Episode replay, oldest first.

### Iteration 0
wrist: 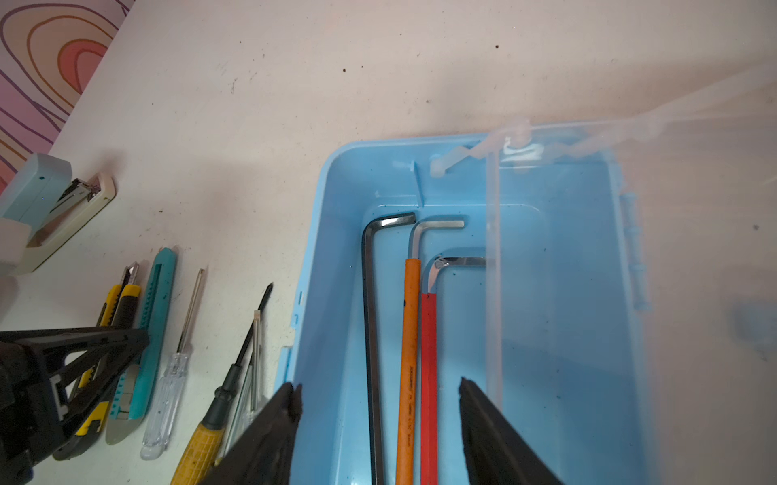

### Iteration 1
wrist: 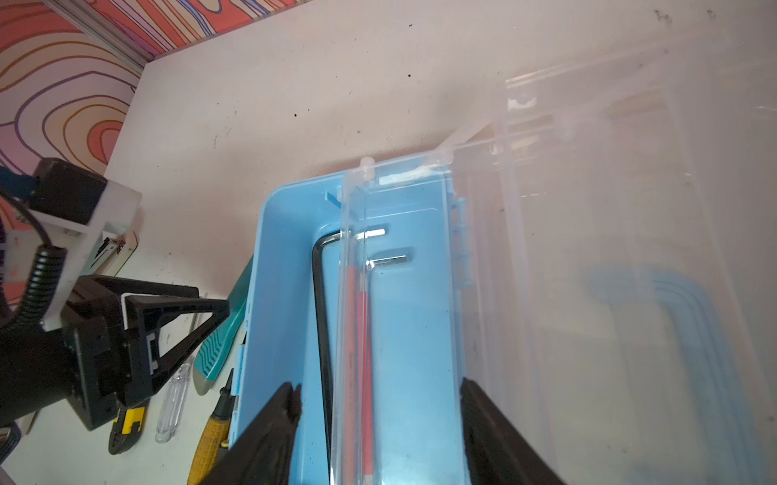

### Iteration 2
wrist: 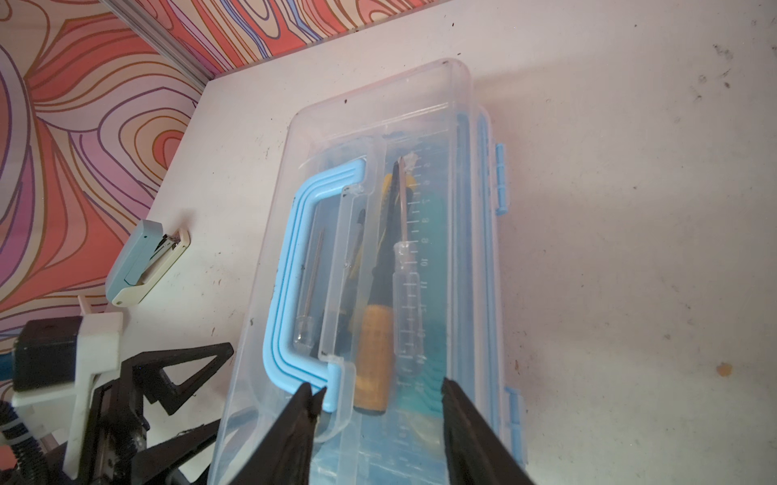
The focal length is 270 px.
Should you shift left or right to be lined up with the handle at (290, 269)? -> Left.
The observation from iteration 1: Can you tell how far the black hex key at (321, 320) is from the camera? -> 25.3 cm.
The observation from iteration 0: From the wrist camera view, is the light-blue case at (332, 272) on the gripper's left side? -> Yep.
